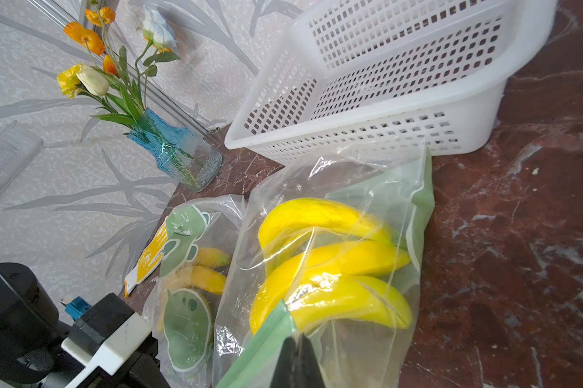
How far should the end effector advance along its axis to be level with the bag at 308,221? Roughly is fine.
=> About 14 cm.
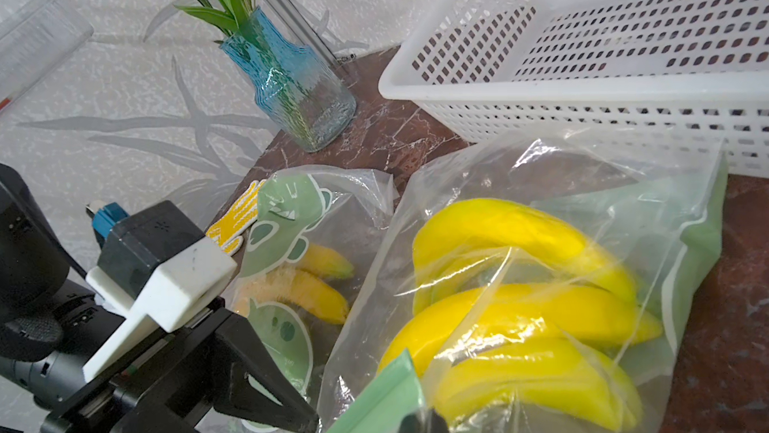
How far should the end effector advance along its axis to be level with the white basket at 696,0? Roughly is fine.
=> About 31 cm.
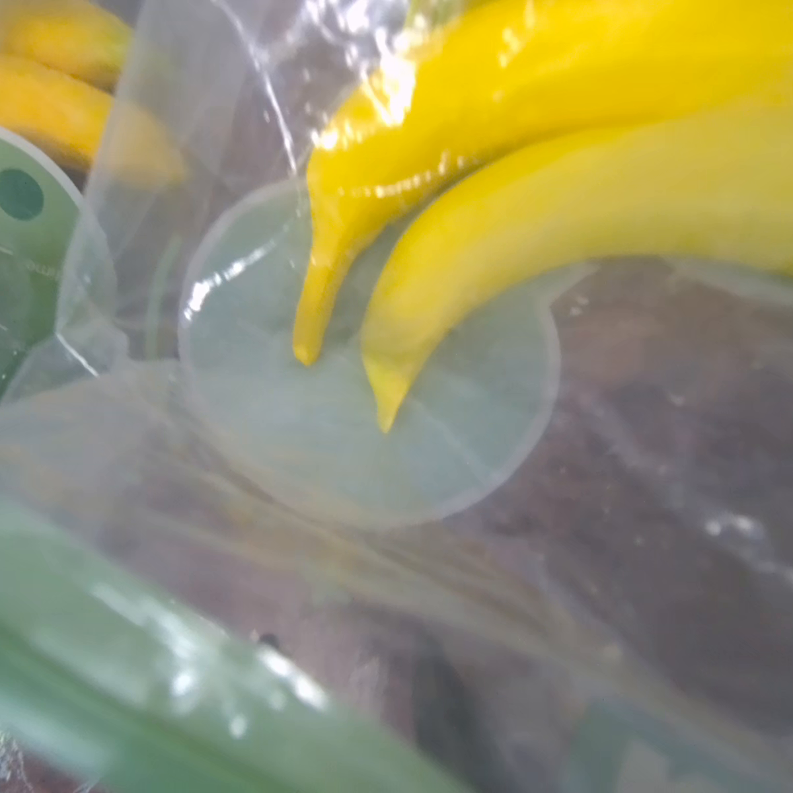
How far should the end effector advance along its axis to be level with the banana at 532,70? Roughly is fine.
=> About 7 cm.
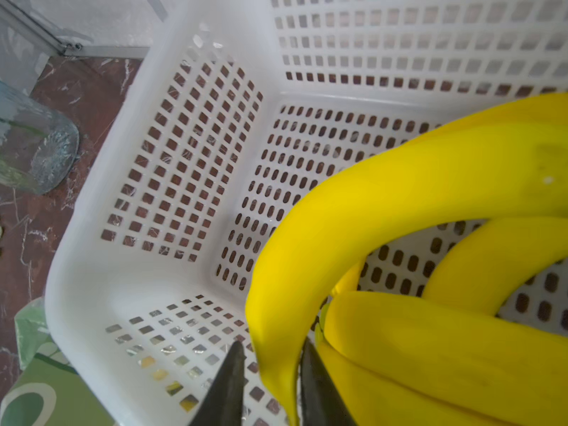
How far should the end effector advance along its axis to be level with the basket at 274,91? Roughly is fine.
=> About 20 cm.
